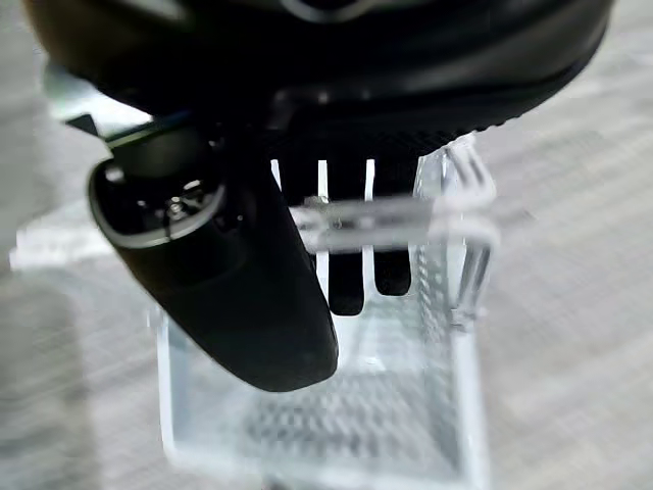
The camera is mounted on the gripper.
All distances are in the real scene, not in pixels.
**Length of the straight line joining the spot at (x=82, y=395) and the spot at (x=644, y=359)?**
1.084 m

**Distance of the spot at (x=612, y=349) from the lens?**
0.571 m

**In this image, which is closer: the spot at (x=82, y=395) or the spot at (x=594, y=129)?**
the spot at (x=82, y=395)

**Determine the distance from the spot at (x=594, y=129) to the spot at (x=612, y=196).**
0.198 m

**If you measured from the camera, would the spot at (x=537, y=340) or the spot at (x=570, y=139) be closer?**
the spot at (x=537, y=340)

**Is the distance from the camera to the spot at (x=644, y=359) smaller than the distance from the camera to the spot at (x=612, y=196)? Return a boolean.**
true

